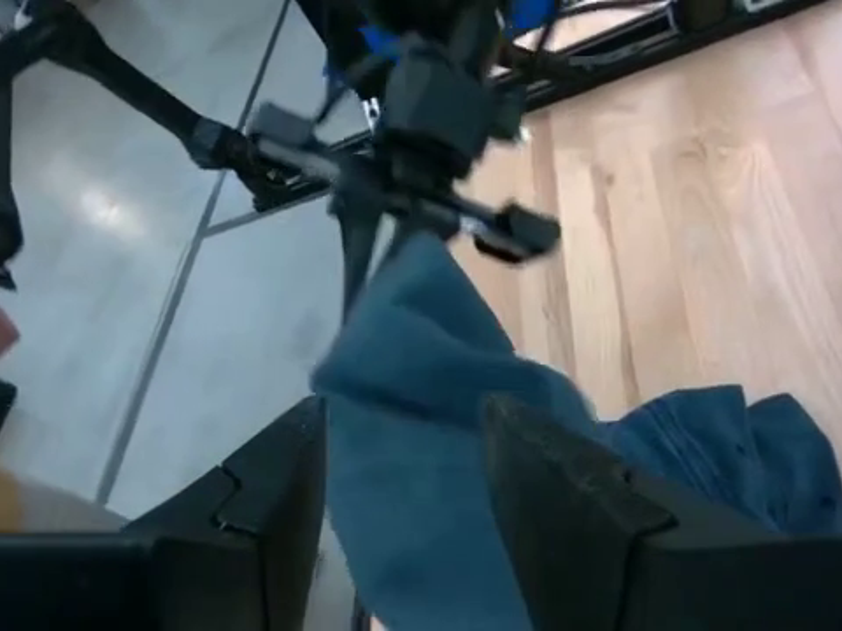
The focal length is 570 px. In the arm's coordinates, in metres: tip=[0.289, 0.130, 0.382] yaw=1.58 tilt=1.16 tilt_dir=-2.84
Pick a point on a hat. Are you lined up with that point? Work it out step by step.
Hat: pixel (695, 458)
Where the gripper would land if lowered vertically: below the image
Error right in the image ≈ 0.048 m
Error up in the image ≈ 0.111 m
Image right, in the arm's axes = (cos(yaw), sin(yaw)) = (cos(1.58), sin(1.58)) = (-0.009, 1.000)
Image up, in the arm's axes = (-sin(yaw), cos(yaw)) = (-1.000, -0.009)
Move = error right × image right + error up × image up = 0.048 × (-0.009, 1.000) + 0.111 × (-1.000, -0.009) = (-0.111, 0.047) m
New position = tip + move = (0.289, 0.130) + (-0.111, 0.047) = (0.178, 0.177) m
Length of the move = √((-0.111)² + 0.047²) = 0.121 m
Lined up (within 0.02 m)? 0.121 ≥ 0.02, so no
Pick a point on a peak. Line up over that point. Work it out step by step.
Peak: pixel (386, 288)
Where the gripper would land if lowered vertically: below the image
Error right in the image ≈ -0.041 m
Error up in the image ≈ 0.114 m
Image right, in the arm's axes = (cos(yaw), sin(yaw)) = (cos(1.58), sin(1.58)) = (-0.009, 1.000)
Image up, in the arm's axes = (-sin(yaw), cos(yaw)) = (-1.000, -0.009)
Move = error right × image right + error up × image up = -0.041 × (-0.009, 1.000) + 0.114 × (-1.000, -0.009) = (-0.114, -0.042) m
New position = tip + move = (0.289, 0.130) + (-0.114, -0.042) = (0.175, 0.088) m
Length of the move = √((-0.114)² + (-0.042)²) = 0.121 m
Lined up already (within 0.02 m)? 0.121 ≥ 0.02, so no
